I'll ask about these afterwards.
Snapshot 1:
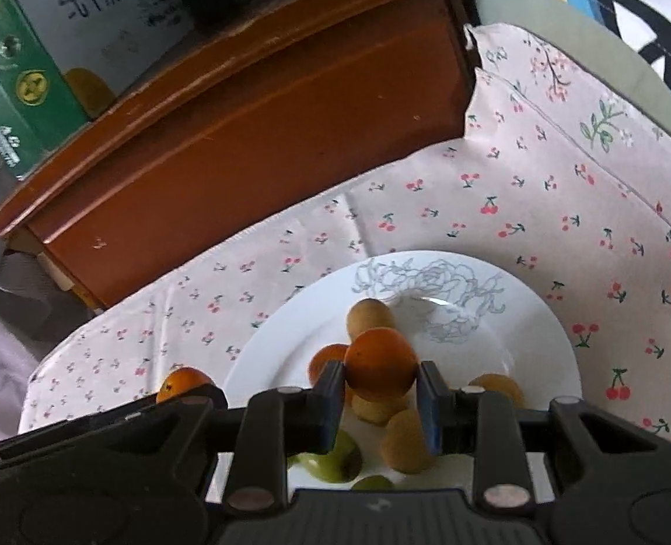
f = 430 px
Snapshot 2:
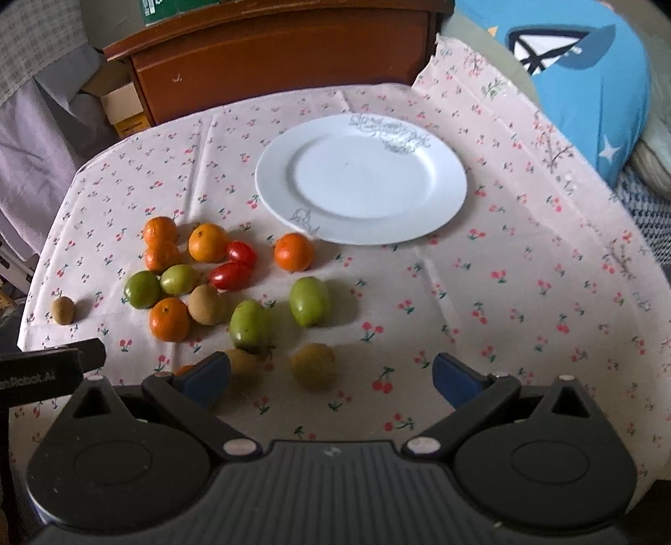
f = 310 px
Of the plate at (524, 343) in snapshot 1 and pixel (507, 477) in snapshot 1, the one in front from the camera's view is pixel (507, 477) in snapshot 1.
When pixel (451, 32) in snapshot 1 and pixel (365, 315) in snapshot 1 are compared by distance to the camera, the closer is pixel (365, 315) in snapshot 1.
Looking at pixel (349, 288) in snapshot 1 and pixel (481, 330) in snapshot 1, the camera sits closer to pixel (481, 330) in snapshot 1.
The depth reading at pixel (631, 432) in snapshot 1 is 64mm.
